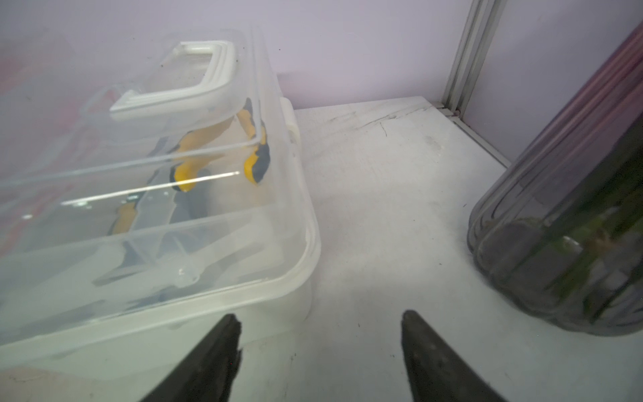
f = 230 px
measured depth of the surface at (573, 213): 0.12 meters.
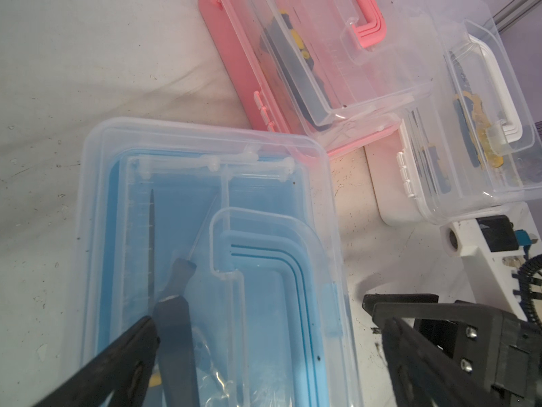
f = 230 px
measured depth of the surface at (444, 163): 0.27 meters.
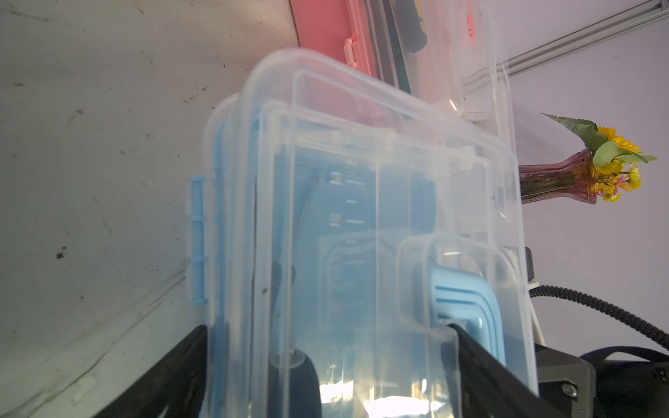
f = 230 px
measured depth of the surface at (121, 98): 0.13 meters.
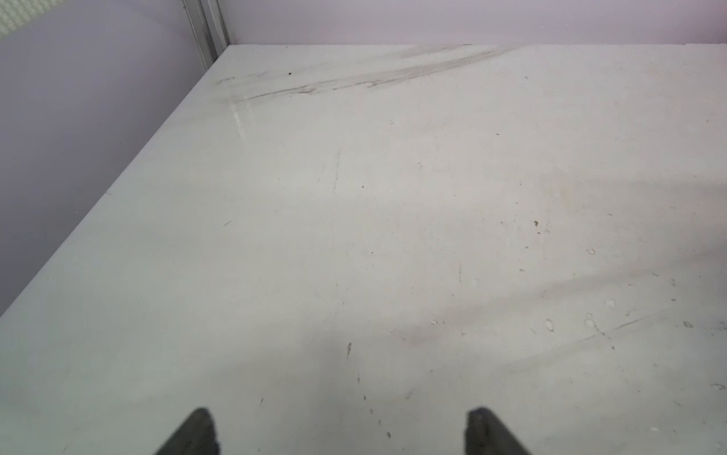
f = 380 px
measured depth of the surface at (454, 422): 0.17 meters.
